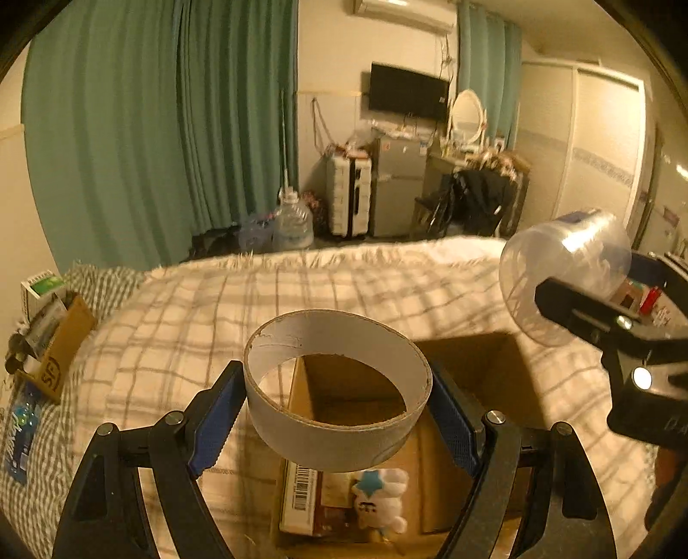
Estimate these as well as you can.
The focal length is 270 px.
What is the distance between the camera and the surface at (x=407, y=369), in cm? roughly 12 centimeters
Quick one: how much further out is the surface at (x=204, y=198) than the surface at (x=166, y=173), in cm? roughly 56 centimeters
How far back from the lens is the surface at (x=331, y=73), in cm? roughly 154 centimeters
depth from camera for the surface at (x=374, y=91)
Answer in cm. roughly 163 centimeters
